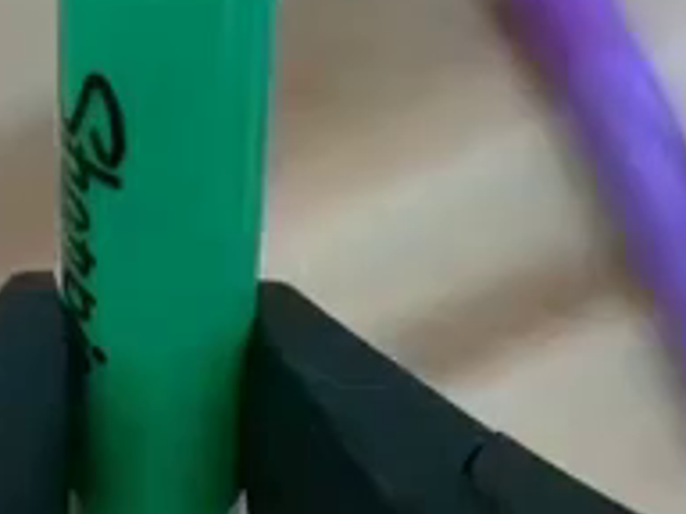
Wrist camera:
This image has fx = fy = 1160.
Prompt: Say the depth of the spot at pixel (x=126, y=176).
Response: 8.5 cm

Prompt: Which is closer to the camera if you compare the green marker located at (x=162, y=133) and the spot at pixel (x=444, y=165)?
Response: the green marker located at (x=162, y=133)

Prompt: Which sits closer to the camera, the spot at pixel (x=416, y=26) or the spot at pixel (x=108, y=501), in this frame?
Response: the spot at pixel (x=108, y=501)

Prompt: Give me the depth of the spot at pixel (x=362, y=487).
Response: 7.3 cm

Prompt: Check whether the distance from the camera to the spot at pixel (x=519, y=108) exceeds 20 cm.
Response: yes

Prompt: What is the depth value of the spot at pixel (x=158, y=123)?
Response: 8.4 cm

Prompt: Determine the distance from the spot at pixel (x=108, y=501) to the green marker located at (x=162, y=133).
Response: 3.1 cm

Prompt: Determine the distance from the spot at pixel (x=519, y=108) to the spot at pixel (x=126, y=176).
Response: 16.2 cm

